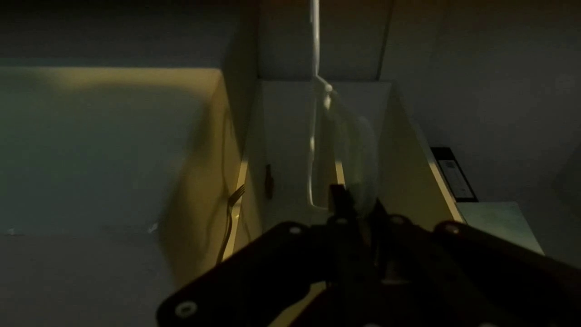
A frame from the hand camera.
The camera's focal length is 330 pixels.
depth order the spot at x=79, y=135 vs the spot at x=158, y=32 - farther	the spot at x=158, y=32
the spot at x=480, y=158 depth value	1.146 metres
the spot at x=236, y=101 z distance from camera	0.576 metres
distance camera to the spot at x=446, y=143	1.106 metres
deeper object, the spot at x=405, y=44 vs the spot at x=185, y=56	the spot at x=405, y=44
